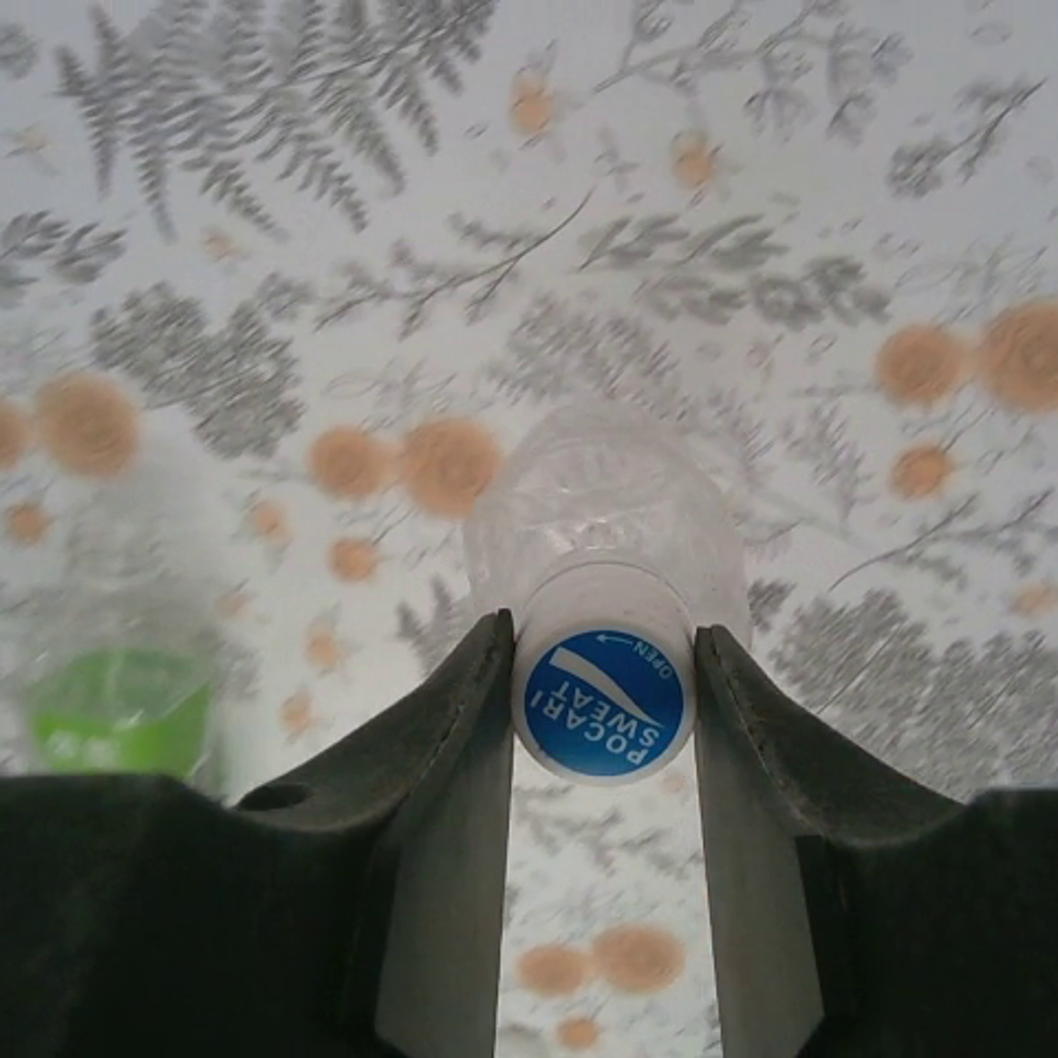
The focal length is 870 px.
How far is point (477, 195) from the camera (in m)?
0.30
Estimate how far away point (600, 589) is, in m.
0.14
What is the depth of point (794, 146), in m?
0.29
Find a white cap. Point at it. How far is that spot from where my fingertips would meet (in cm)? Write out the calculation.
Where the fingertips would meet: pixel (609, 637), depth ≈ 14.9 cm
White cap: pixel (602, 677), depth ≈ 12.9 cm
Ahead = object depth - fingertip depth = 12.9 - 14.9 = -2.0 cm
Right of the fingertips ≈ -0.1 cm
Down from the fingertips ≈ 0.4 cm
Straight-line distance = √(ahead² + right² + down²) = √((-2.0)² + (-0.1)² + 0.4²) = 2.0 cm
